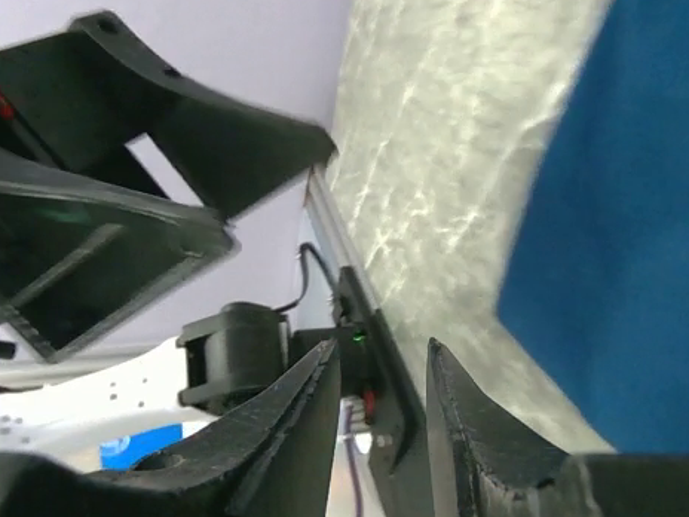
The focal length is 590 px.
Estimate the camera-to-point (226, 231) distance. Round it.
The camera is 17 centimeters from point (226, 231).
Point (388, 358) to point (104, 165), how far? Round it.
Roughly 29 centimeters in a straight line.
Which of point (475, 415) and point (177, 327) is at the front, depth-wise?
Point (475, 415), by the look of it.
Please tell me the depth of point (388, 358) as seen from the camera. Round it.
48 centimeters from the camera.
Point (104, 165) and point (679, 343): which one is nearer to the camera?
Point (679, 343) sits closer.
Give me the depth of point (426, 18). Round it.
40 centimeters, roughly.
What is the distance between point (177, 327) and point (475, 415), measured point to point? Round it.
About 77 centimeters.
